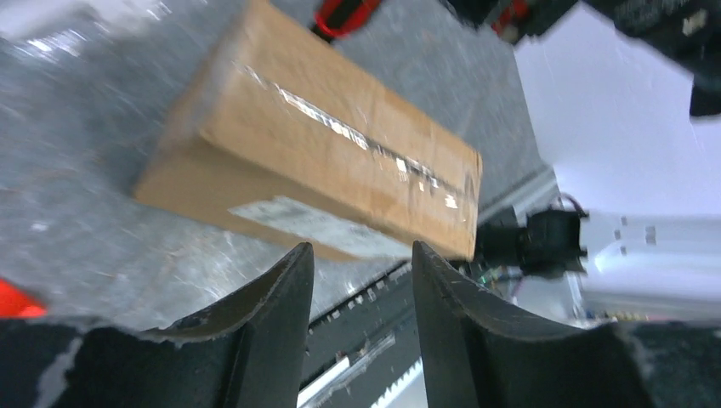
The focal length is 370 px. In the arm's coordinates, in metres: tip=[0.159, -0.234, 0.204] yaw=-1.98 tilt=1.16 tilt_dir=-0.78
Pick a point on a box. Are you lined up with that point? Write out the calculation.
Box: at (298, 159)
Where the gripper would land if lowered vertically: (207, 255)
Gap right in the image ≈ -0.011 m, ignoring height (the point only appears right of the landing spot because of the viewpoint)
Gap up in the image ≈ 0.043 m
Image right, in the arm's axes = (cos(yaw), sin(yaw)) = (cos(-1.98), sin(-1.98)) = (-0.398, -0.917)
Image up, in the arm's axes = (-sin(yaw), cos(yaw)) = (0.917, -0.398)
Move = gap right × image right + gap up × image up = -0.011 × (-0.398, -0.917) + 0.043 × (0.917, -0.398) = (0.044, -0.007) m
New position = tip + move = (0.159, -0.234) + (0.044, -0.007) = (0.203, -0.241) m
Length of the move = √(0.044² + (-0.007)²) = 0.045 m
Lined up (within 0.02 m)? 0.045 ≥ 0.02, so no
